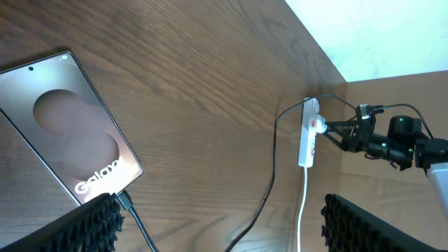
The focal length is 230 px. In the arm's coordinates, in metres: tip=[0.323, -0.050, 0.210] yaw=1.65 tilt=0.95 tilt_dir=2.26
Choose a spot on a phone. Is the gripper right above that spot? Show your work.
Phone: at (53, 108)
Where the gripper would land: (69, 161)
Gap right in the image ≈ -0.016 m
Gap up in the image ≈ 0.052 m
Image right, in the arm's axes = (cos(yaw), sin(yaw)) = (cos(1.65), sin(1.65)) = (-0.079, 0.997)
Image up, in the arm's axes = (-sin(yaw), cos(yaw)) = (-0.997, -0.079)
Move = gap right × image right + gap up × image up = -0.016 × (-0.079, 0.997) + 0.052 × (-0.997, -0.079) = (-0.051, -0.020) m
Target = tip + move = (0.323, -0.050) + (-0.051, -0.020) = (0.272, -0.070) m
Length of the move = √((-0.051)² + (-0.020)²) = 0.055 m
Lined up (within 0.02 m)? 0.055 ≥ 0.02, so no
